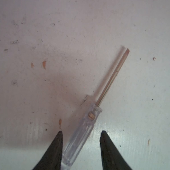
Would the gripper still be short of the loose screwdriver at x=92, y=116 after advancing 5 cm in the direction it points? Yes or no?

No

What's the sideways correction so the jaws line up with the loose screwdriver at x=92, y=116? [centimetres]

Right 1.5 cm

